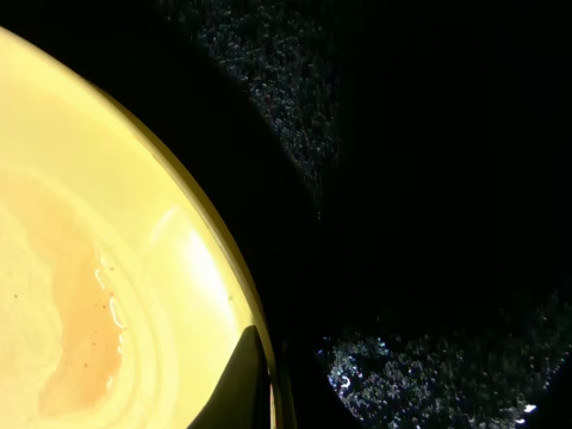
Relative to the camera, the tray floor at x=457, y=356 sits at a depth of 0.093 metres.
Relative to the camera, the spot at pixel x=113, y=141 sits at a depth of 0.089 metres.
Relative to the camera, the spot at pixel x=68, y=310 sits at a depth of 0.107 metres.
